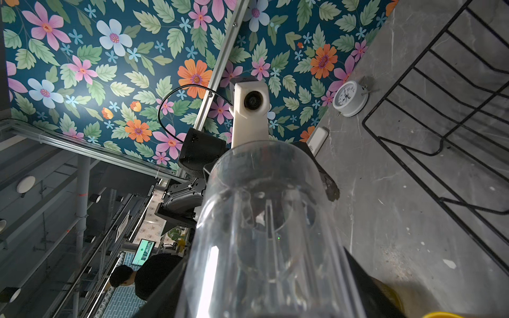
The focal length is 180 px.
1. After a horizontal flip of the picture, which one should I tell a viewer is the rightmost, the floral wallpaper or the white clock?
The floral wallpaper
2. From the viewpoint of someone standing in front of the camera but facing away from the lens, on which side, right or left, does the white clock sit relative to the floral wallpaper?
Right
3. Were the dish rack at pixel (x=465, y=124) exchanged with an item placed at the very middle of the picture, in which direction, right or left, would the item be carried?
Right
